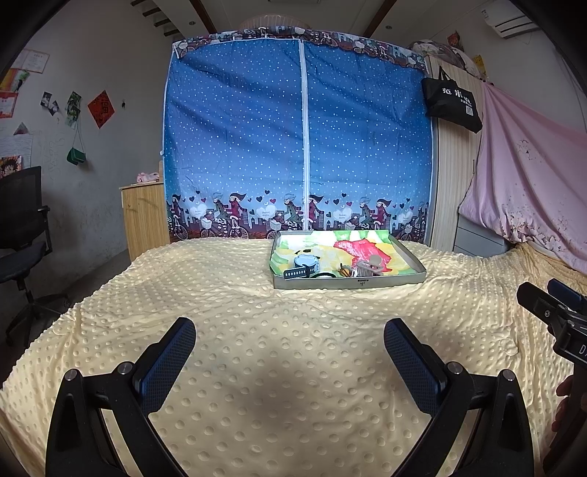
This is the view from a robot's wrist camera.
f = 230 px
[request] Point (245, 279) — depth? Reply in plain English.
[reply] Measured from the camera, point (245, 279) is 0.475 m away.
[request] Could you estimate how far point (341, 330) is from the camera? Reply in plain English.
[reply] Point (341, 330) sits 0.317 m from the camera.
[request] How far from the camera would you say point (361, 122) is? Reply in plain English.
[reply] From the look of it, point (361, 122) is 0.956 m from the camera.
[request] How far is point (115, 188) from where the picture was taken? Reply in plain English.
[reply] Point (115, 188) is at a depth of 1.772 m.
